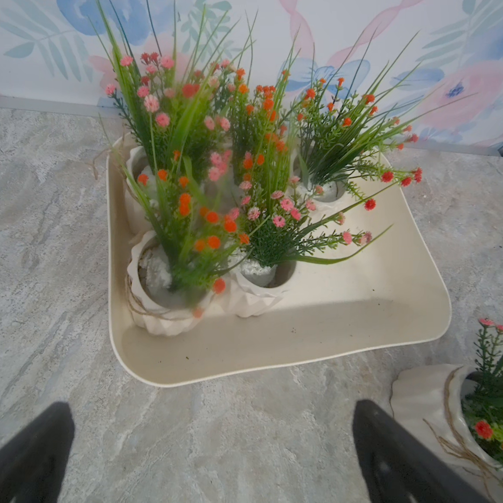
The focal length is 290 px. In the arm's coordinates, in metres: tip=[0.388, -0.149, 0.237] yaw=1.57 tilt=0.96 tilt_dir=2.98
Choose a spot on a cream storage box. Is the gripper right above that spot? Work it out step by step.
Cream storage box: pixel (342, 339)
Where the gripper would land: (166, 408)
Offset right in the picture: about 0.210 m
Offset up in the picture: about 0.069 m
Picture right, in the arm's axes = (cos(yaw), sin(yaw)) = (cos(1.57), sin(1.57)) = (0.001, 1.000)
Picture up, in the arm's axes = (-sin(yaw), cos(yaw)) = (-1.000, 0.001)
Move = offset right * picture right + offset up * picture up = 0.210 * (0.001, 1.000) + 0.069 * (-1.000, 0.001) = (-0.069, 0.210) m
Goal = tip + move = (0.388, -0.149) + (-0.069, 0.210) = (0.319, 0.061) m
Length of the move = sqrt((-0.069)^2 + 0.210^2) = 0.221 m
Lined up (within 0.02 m)? 0.221 >= 0.02, so no
